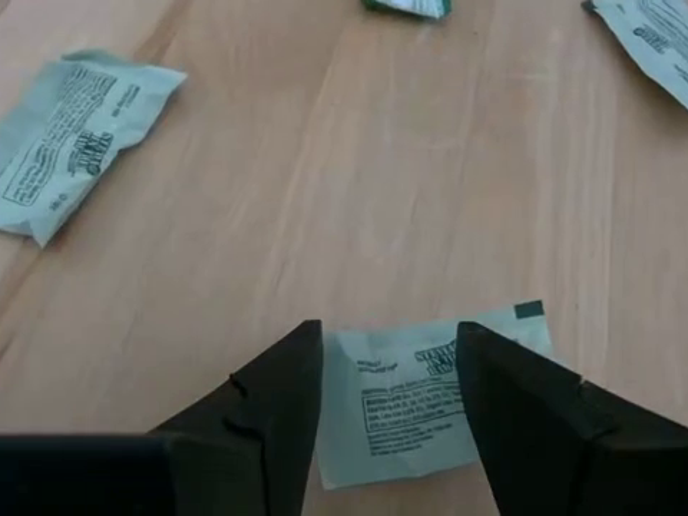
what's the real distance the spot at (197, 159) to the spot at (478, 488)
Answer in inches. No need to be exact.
4
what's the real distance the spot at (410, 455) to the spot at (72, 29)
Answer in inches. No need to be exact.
6
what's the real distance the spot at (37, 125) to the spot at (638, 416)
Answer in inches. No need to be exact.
6
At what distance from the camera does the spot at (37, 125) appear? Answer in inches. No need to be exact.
5
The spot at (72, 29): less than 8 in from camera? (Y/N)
Y
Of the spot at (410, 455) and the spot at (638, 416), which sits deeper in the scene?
spot at (410, 455)
